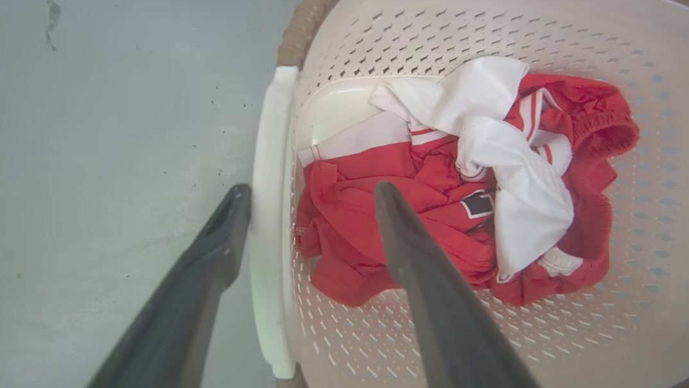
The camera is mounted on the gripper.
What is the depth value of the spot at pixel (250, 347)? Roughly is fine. Its depth is about 30 cm.
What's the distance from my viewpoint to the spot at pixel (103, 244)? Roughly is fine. Close to 26 cm.
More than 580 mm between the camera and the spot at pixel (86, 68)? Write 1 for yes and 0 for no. 0
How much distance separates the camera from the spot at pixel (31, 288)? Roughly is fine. The spot at pixel (31, 288) sits about 25 cm away.
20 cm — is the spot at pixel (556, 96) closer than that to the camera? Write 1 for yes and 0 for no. 0
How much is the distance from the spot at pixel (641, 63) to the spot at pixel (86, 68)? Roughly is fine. Just about 43 cm.
